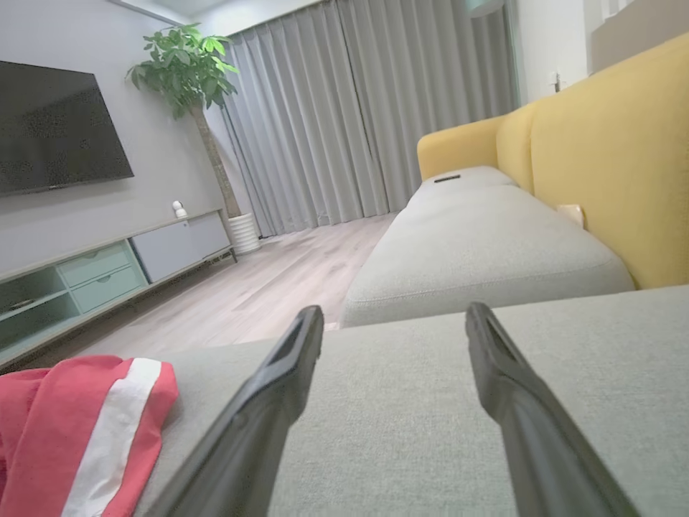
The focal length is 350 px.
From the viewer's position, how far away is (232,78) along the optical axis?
3946mm

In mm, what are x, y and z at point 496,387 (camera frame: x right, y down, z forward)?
(32, 28, 70)

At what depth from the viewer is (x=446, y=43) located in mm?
3297

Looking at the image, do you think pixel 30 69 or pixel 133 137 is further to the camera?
pixel 133 137

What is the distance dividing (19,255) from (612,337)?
2.78 meters

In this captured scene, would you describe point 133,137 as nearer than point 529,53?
No

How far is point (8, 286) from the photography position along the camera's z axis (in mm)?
1838

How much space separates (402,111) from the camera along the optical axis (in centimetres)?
357.4

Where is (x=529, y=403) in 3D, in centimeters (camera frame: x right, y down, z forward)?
(3.6, 2.8, 6.3)

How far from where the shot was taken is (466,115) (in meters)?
3.41

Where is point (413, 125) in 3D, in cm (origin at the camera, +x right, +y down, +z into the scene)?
(69.0, -132.6, 358.0)

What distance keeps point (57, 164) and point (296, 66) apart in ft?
7.57

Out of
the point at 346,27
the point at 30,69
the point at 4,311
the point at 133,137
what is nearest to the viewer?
the point at 4,311

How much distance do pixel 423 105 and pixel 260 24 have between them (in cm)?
179.3

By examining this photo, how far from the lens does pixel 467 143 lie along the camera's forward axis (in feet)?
8.68

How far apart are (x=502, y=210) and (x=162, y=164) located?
3.05 metres

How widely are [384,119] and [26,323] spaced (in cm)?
315.6

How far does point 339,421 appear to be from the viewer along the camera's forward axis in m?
0.30

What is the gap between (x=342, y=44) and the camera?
3.56 meters

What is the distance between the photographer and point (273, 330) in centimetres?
155.1

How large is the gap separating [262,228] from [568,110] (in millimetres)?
3797

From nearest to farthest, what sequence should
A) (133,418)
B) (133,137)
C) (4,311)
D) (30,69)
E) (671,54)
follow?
1. (133,418)
2. (671,54)
3. (4,311)
4. (30,69)
5. (133,137)

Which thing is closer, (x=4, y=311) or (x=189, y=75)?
(x=4, y=311)
